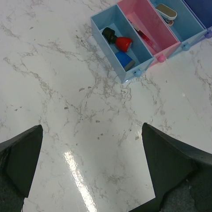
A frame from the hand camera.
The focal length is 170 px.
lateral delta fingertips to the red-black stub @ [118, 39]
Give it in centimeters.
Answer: Right: 6.5 centimeters
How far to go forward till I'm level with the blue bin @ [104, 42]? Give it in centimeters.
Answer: 29.5 centimeters
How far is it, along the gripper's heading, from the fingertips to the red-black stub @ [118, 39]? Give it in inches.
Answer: 12.7 inches
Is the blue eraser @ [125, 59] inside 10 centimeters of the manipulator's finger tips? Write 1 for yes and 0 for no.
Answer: 0
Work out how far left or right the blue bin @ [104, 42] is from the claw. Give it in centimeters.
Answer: Right: 2.8 centimeters
